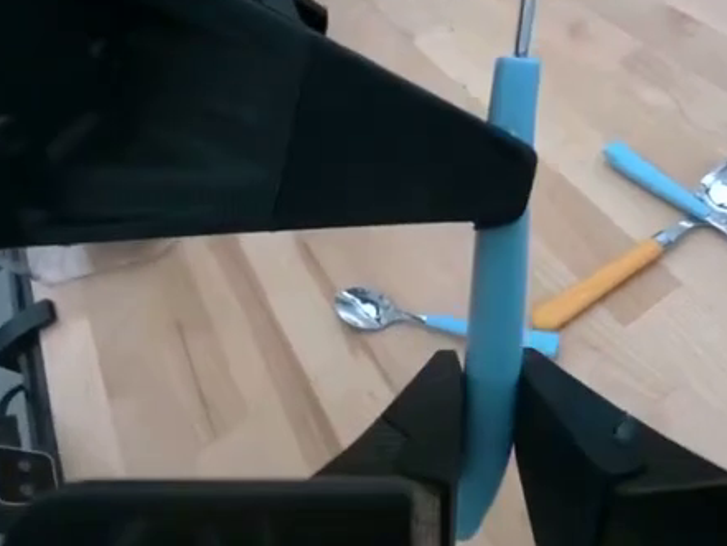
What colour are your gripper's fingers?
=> Your gripper's fingers are black.
I want the one farther from the camera, the light-blue handle at (x=501, y=235) or the orange handle at (x=609, y=284). Tell me briefly.
=> The orange handle sits farther back.
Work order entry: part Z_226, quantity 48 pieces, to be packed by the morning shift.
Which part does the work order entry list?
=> Part Z_226
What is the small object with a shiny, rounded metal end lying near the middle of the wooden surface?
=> It is a spoon.
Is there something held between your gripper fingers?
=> Yes, there is.
How much distance separates the camera from pixel (x=632, y=395)? A rough figure will do. Tell me briefly.
=> 29 cm.
